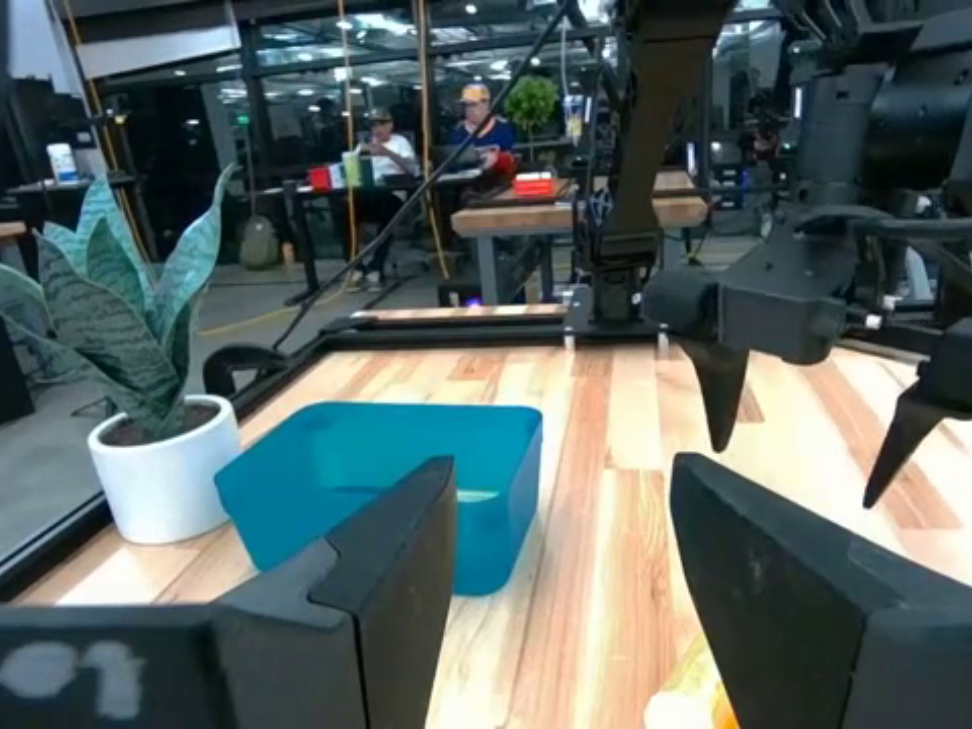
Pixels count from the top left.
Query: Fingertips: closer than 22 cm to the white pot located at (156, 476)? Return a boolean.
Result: False
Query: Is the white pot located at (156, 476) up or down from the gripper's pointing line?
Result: Go down.
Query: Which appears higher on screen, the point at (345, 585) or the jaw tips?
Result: The jaw tips are higher in the photo.
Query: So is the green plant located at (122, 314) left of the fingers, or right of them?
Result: My answer: left.
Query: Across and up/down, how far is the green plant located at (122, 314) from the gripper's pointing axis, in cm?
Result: Shift 24.4 cm left and 4.6 cm down.
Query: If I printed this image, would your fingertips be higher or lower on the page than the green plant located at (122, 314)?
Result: In the image, the fingertips appear lower than the green plant located at (122, 314).
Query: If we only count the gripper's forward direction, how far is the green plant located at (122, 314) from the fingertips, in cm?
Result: Something like 28.1 cm.
